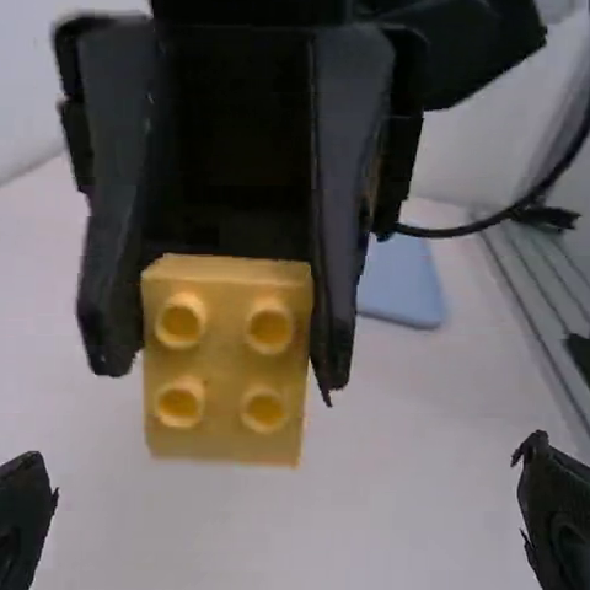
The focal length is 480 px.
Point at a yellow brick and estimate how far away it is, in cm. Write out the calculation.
Position in the image: (228, 359)
Endpoints: (216, 459), (229, 257)
Span in pixels = √((229 − 216)² + (459 − 257)²) = 202 px
True span ≈ 3.9 cm
Depth = focal length × true span ÷ span in pixels = 480 × 3.9 ÷ 202 = 9.3 cm
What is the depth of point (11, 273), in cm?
47.4
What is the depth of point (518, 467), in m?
0.390
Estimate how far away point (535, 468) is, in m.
0.089
